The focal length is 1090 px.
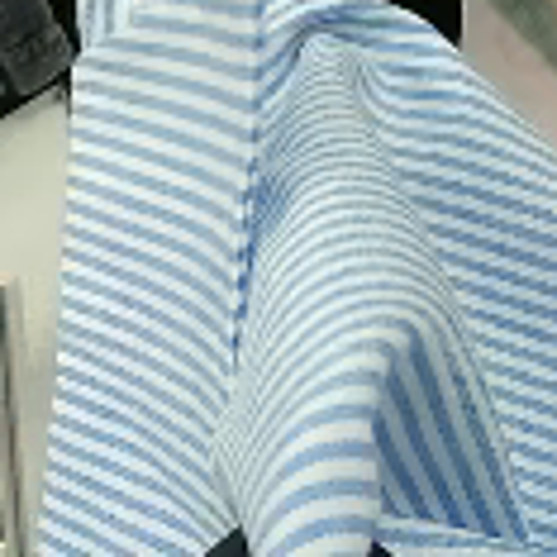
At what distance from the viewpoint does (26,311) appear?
0.81 metres

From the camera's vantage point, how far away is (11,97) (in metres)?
1.14

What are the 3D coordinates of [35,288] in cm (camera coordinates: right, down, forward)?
(-18.3, 0.8, 83.1)

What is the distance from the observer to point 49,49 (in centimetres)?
111.3

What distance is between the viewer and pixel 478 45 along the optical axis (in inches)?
31.81

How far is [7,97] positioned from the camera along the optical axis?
3.748ft

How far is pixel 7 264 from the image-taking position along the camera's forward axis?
0.89m

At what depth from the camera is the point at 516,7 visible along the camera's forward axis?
825 millimetres

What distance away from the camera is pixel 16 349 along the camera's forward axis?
0.77 metres

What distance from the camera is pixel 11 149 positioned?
1.07m
